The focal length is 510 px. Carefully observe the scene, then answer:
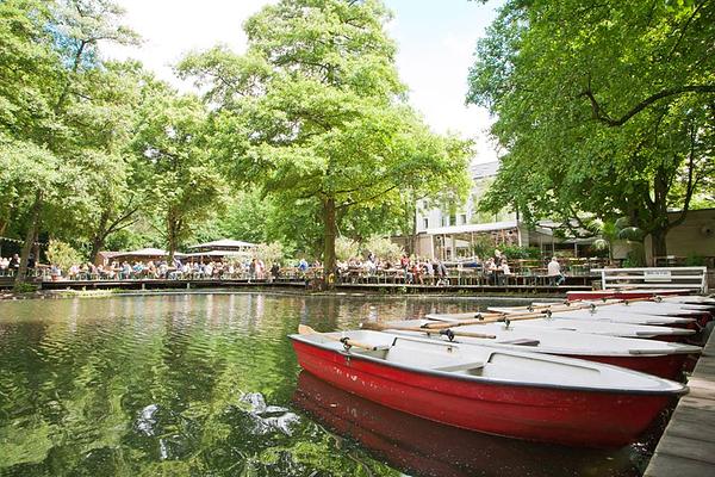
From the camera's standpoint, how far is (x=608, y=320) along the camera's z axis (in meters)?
7.98

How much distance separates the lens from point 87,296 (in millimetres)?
23469

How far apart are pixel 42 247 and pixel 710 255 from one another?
4492 cm

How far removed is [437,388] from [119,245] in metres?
51.5

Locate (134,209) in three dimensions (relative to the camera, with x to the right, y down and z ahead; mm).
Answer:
(-14147, -1849, 31984)

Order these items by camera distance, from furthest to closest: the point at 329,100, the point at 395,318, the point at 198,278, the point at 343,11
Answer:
1. the point at 198,278
2. the point at 343,11
3. the point at 329,100
4. the point at 395,318

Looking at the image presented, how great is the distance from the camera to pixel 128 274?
29500 mm

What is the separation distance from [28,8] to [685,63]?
89.9 ft

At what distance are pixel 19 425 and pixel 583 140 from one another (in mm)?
13534

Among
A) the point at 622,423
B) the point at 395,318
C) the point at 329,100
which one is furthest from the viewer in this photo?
the point at 329,100

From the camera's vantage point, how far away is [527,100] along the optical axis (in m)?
12.4

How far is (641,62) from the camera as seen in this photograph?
34.9ft

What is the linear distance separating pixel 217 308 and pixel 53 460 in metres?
13.6

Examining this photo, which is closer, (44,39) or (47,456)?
(47,456)

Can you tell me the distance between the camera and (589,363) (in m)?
4.63

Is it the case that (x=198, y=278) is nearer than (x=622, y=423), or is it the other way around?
(x=622, y=423)

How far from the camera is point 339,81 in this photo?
24.5 m

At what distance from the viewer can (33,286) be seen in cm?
2509

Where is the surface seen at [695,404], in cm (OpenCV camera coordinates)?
(256, 126, 383)

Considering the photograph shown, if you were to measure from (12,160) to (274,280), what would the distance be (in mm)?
13369

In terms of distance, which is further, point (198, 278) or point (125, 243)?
point (125, 243)

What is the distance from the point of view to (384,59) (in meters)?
25.0

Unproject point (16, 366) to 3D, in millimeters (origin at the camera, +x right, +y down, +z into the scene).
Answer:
(-5444, 2043, 8055)
